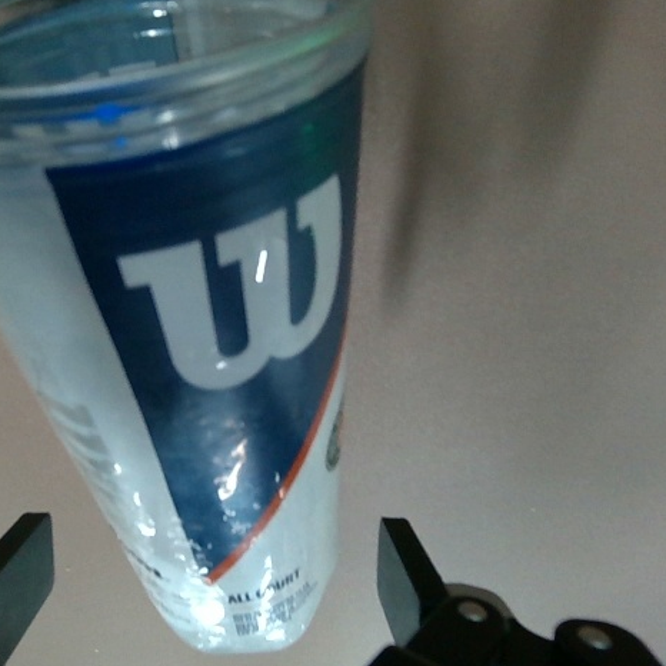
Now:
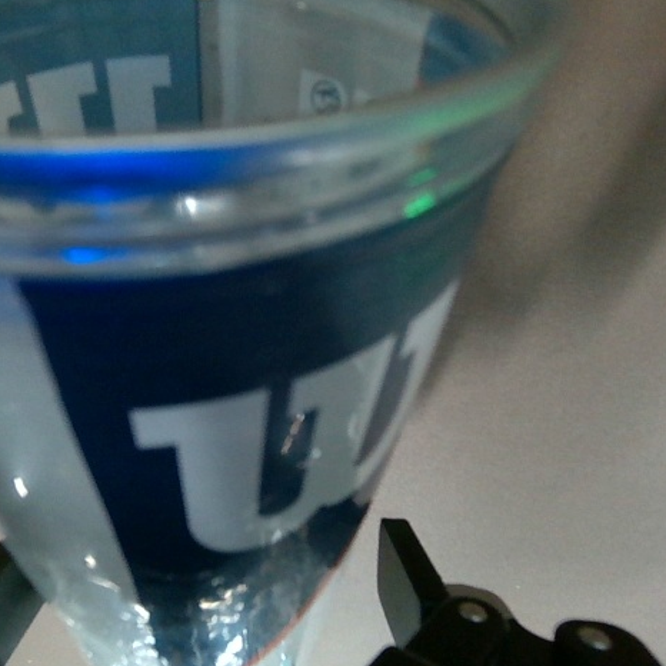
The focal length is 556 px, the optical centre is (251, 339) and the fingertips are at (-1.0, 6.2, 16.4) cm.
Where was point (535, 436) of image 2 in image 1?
[517, 337]
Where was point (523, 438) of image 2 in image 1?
[507, 339]
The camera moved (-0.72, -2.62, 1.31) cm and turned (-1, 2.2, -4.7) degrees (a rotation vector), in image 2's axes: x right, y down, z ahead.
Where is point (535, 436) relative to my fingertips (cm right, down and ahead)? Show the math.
Match in image 1: (517, 337)
Lens distortion: small
Without the rotation = (517, 337) rotated by (1, -2.2, 4.7) degrees = (491, 348)
Shift in y = 348 - 436 = -88 px
Pixels from centre = 348 - 339 = 9 px
Depth = (focal length × move down - pixels from centre × move ahead) / shift = (556 × (-2.62) - 9 × 1.31) / (-88) = (-1456.72 - 11.79) / (-88) = -1468.51 / (-88) = 16.7 cm
Right of the camera = (x - centre x) × depth / focal length = (535 - 251) × 16.7 / 556 = 8.5 cm
Down from the camera = (y - centre y) × depth / focal length = (436 - 339) × 16.7 / 556 = 2.9 cm
From the fingertips = (right, down, depth) - fingertips = (8.5, 2.9, 16.7) - (-1.0, 6.2, 16.4) = (9.5, -3.3, 0.3) cm
Between the fingers? no
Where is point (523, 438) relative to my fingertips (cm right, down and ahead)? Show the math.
Match in image 1: (507, 339)
Lens distortion: small
Without the rotation = (507, 339) rotated by (1, -2.2, 4.7) degrees = (481, 349)
Shift in y = 349 - 438 = -89 px
Pixels from centre = 349 - 339 = 10 px
Depth = (focal length × move down - pixels from centre × move ahead) / shift = (556 × (-2.62) - 10 × 1.31) / (-89) = (-1456.72 - 13.1) / (-89) = -1469.82 / (-89) = 16.5 cm
Right of the camera = (x - centre x) × depth / focal length = (523 - 251) × 16.5 / 556 = 8.1 cm
Down from the camera = (y - centre y) × depth / focal length = (438 - 339) × 16.5 / 556 = 2.9 cm
From the fingertips = (right, down, depth) - fingertips = (8.1, 2.9, 16.5) - (-1.0, 6.2, 16.4) = (9.1, -3.3, 0.1) cm
Between the fingers? no
